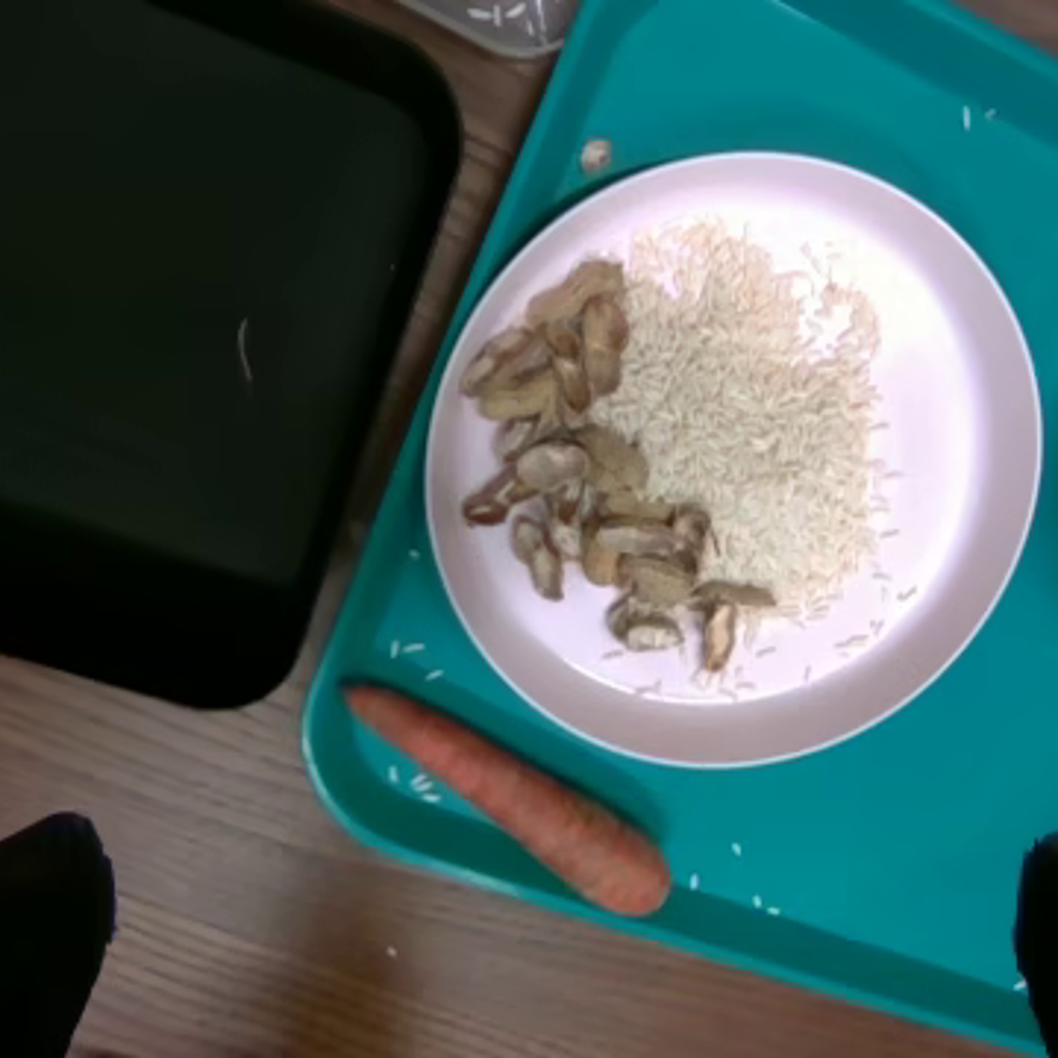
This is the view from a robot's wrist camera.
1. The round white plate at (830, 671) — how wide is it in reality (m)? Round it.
0.19
